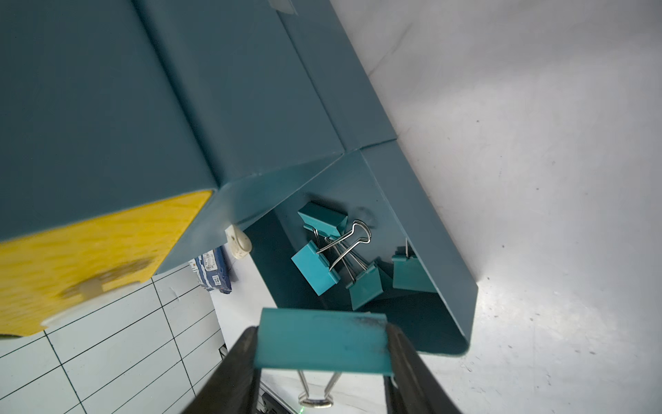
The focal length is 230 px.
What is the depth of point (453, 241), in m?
0.18
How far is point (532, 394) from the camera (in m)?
0.18
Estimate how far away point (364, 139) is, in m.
0.15
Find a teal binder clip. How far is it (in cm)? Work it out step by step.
Location: (322, 219)
Endpoints: (297, 212), (344, 229)
Apparent span = sqrt((344 - 297)**2 + (229 - 212)**2) = 50 px
Real span ~ 5.6 cm
Depth = focal length * real span / apparent span = 230 * 5.6 / 50 = 25.8 cm
